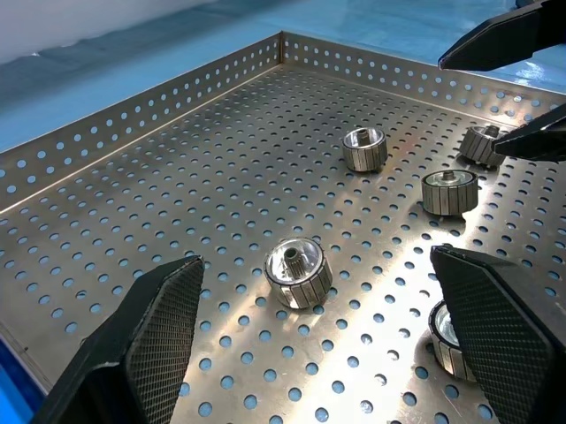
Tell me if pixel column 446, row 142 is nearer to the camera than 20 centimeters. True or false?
false
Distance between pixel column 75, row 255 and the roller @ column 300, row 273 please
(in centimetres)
approximately 16.6 centimeters
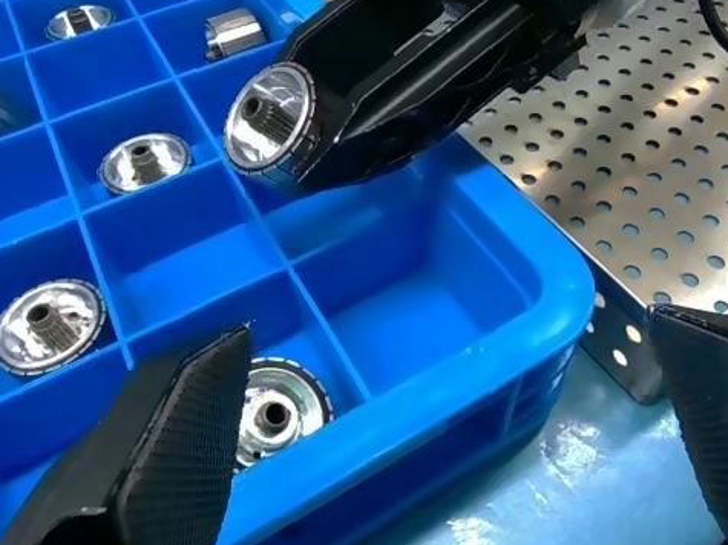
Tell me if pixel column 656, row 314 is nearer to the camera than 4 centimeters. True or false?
false
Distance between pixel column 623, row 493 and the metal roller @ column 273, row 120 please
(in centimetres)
approximately 17.7 centimeters
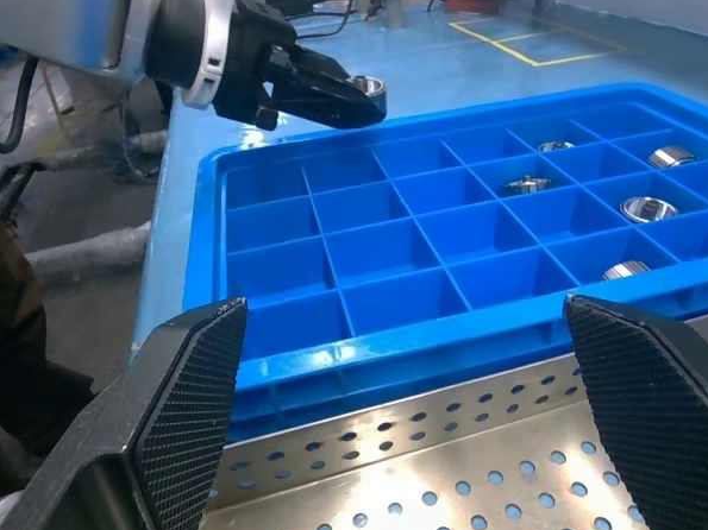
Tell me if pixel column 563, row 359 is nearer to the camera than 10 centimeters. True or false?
false
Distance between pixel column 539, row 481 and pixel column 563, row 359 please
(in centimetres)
approximately 5.4 centimeters
